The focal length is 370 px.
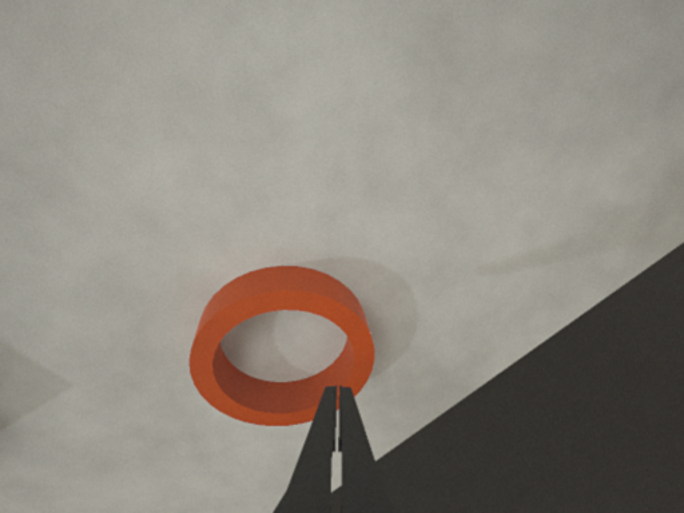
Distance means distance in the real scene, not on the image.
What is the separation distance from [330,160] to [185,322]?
0.121 m

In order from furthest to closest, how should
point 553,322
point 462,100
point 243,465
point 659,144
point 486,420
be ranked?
point 486,420, point 243,465, point 553,322, point 659,144, point 462,100

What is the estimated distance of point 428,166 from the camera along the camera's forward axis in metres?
0.180

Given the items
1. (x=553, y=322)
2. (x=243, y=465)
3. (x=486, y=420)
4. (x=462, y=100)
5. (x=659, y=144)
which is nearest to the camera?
(x=462, y=100)

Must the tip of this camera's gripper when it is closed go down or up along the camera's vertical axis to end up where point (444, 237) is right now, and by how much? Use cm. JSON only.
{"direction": "up", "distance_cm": 6.6}

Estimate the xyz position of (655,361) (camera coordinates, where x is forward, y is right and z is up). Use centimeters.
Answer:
(169.3, 145.1, -48.6)

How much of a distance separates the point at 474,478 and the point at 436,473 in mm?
254

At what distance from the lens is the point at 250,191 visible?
17.4 centimetres

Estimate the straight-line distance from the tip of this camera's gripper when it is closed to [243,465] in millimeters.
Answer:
176

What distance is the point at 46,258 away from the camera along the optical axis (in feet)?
0.578

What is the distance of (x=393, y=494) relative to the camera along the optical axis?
6.359ft

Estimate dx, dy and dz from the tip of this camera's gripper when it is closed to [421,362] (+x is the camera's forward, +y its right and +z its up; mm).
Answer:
(98, 55, -17)

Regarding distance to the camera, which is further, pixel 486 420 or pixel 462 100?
pixel 486 420

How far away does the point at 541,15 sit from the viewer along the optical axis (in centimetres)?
15.5

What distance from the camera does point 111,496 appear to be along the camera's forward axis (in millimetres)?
270

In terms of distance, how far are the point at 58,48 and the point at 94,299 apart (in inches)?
4.56

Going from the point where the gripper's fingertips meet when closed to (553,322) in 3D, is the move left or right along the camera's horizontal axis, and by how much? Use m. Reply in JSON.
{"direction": "right", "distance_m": 0.144}

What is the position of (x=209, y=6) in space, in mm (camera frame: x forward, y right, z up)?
(138, -50, 94)

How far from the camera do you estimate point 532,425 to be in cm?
180.6

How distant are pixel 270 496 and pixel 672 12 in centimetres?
39.0

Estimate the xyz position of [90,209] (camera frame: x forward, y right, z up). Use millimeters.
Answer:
(168, -116, 22)

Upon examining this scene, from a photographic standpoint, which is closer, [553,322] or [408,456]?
[553,322]

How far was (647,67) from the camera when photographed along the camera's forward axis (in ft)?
0.563

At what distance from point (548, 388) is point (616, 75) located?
184.9 centimetres

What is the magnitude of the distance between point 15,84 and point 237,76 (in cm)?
8.4

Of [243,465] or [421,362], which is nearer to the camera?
[421,362]

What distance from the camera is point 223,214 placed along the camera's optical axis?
17.8 cm
